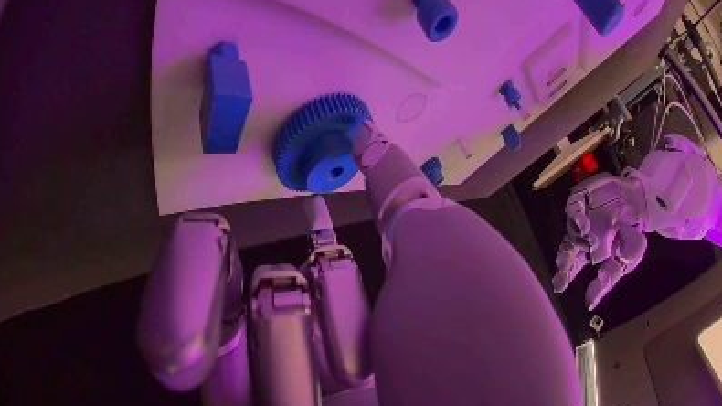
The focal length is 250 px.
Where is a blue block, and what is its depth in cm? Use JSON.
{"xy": [225, 97], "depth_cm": 5.8}
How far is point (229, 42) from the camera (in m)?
0.065
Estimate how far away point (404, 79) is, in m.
0.129
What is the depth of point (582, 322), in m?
2.080
